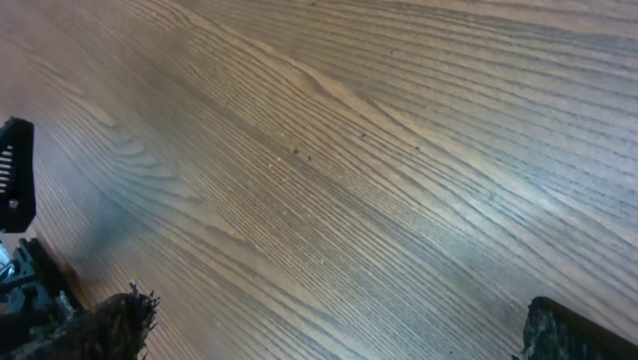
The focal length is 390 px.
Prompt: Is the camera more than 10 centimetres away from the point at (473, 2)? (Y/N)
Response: Y

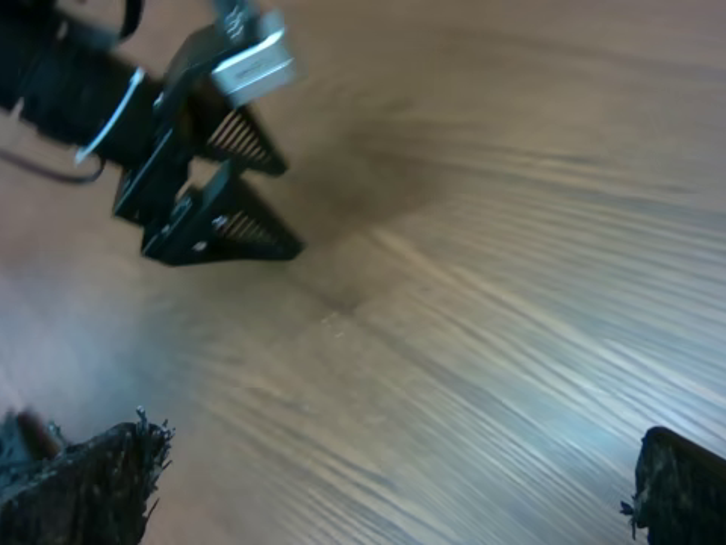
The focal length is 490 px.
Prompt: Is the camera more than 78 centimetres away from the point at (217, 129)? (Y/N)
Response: N

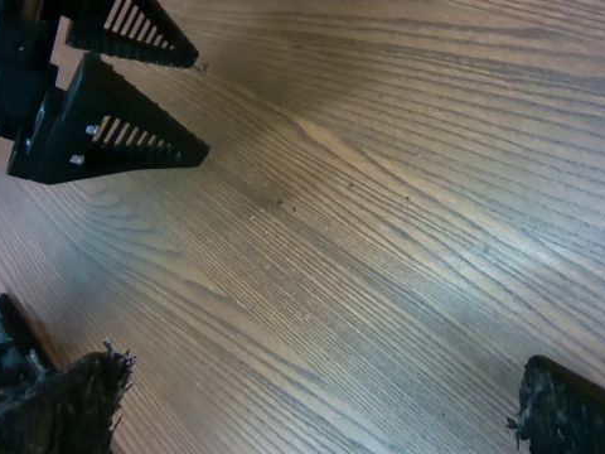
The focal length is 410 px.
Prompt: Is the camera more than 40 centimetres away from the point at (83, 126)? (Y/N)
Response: N

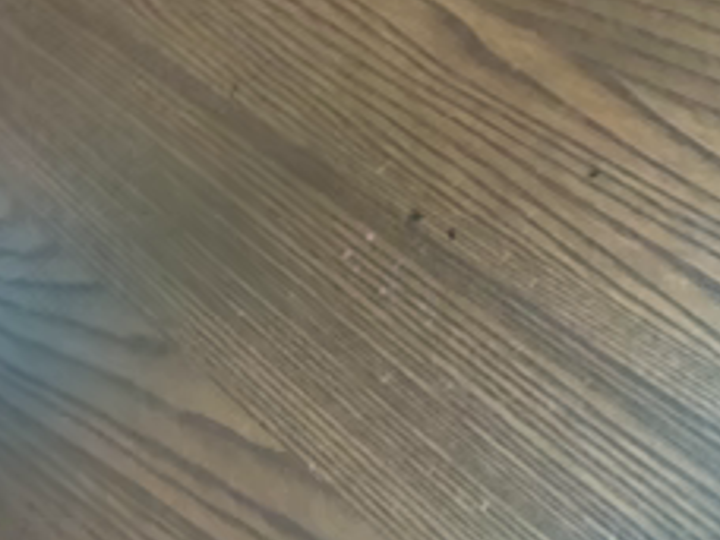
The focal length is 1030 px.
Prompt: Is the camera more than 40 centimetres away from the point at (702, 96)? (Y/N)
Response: N

